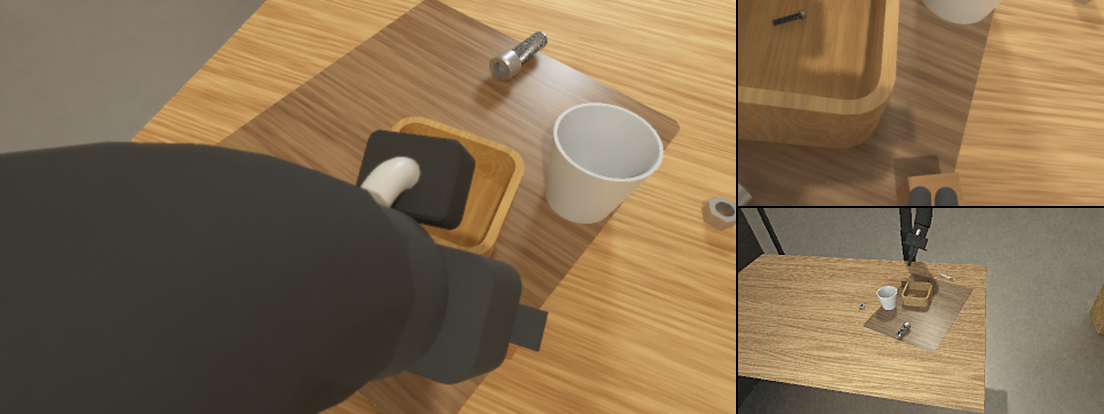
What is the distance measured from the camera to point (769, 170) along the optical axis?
0.682ft

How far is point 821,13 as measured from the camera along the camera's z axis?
0.258 meters

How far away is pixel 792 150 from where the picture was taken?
0.707 feet

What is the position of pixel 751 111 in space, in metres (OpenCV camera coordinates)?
(-0.078, 0.004, 0.181)

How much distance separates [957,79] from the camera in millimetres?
267

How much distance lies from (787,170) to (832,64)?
0.227ft

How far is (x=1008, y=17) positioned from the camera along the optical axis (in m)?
0.309

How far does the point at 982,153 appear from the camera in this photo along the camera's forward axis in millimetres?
248

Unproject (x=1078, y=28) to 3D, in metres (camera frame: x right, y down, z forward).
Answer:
(0.133, -0.063, 0.327)

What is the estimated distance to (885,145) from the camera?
0.760 ft

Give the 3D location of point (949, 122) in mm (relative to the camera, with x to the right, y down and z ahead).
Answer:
(18, 12, 251)

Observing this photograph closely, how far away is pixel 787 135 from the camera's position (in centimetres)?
20.6

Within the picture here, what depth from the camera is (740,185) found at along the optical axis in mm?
187
